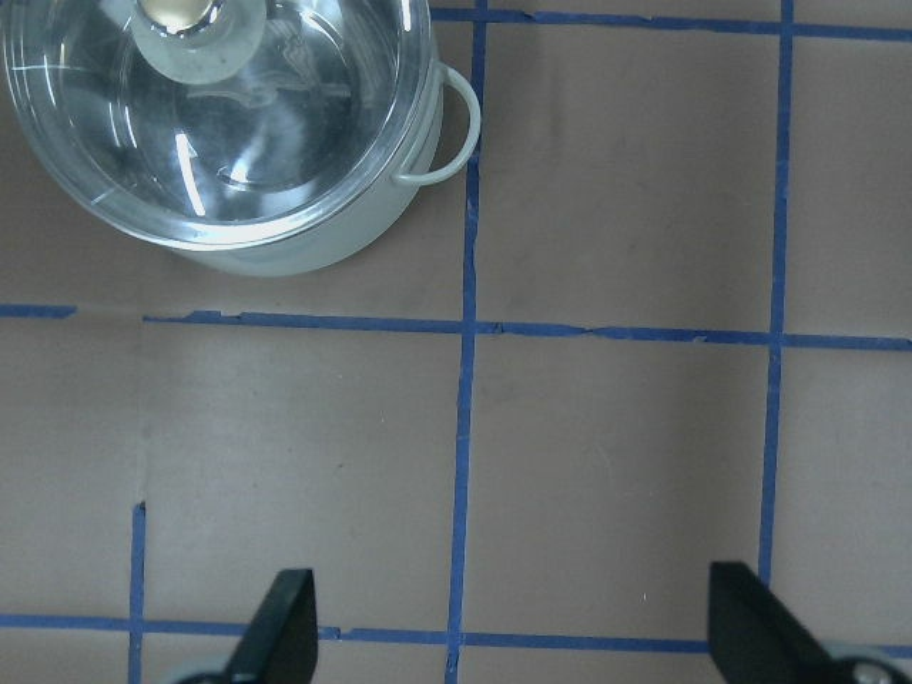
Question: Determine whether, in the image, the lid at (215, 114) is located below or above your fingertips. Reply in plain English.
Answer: In the image, the lid at (215, 114) is above the fingertips.

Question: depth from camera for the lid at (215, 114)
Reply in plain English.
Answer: Close to 44.7 cm.

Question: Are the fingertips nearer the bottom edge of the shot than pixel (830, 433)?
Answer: Yes.

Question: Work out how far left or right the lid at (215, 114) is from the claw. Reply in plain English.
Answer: Maybe 17.7 cm to the left.

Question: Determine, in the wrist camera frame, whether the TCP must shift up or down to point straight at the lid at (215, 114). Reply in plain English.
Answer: Go up to aim at the lid at (215, 114).

